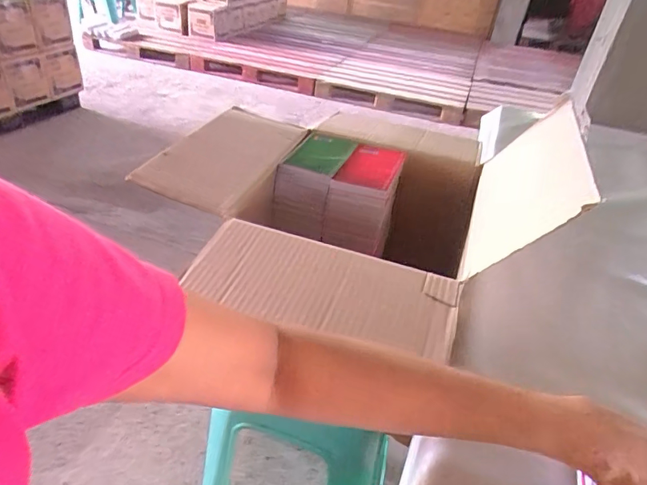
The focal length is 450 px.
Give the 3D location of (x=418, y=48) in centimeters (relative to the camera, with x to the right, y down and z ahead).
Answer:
(52.5, -108.3, 256.4)

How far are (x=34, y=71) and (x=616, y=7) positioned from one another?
7.096ft

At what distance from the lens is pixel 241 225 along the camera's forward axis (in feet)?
1.651

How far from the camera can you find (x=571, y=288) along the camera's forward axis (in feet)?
1.625

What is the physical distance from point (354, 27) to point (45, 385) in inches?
111.76

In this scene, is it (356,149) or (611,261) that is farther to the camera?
(356,149)

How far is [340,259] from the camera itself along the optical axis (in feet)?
1.538

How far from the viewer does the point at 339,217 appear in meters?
0.637

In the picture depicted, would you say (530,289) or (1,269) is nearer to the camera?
(1,269)

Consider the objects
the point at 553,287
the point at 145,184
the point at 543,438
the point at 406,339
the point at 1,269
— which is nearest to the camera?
the point at 1,269

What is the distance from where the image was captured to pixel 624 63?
3.109 ft

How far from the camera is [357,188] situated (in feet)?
1.981

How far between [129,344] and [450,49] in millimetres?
2672

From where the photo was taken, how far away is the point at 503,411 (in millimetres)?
300

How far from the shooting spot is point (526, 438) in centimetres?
29.3

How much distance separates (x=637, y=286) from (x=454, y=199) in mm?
239

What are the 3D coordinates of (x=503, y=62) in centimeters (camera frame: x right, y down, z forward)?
(97.7, -98.0, 252.7)

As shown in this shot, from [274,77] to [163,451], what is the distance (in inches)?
83.55

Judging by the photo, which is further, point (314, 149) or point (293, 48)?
point (293, 48)

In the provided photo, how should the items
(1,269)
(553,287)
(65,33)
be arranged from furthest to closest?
(65,33)
(553,287)
(1,269)

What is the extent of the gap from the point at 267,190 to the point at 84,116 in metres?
2.080

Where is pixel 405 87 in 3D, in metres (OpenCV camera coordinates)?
(0.473, -0.898, 2.661)

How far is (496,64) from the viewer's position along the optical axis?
2528 millimetres
